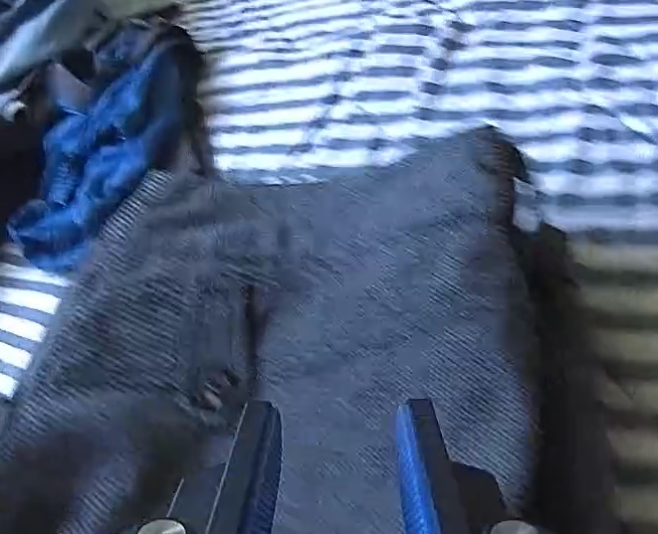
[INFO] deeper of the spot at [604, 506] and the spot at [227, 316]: the spot at [227, 316]
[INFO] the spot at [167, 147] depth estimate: 42 cm
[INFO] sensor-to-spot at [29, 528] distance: 22 cm
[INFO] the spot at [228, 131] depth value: 43 cm
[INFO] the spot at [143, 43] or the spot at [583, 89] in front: the spot at [583, 89]
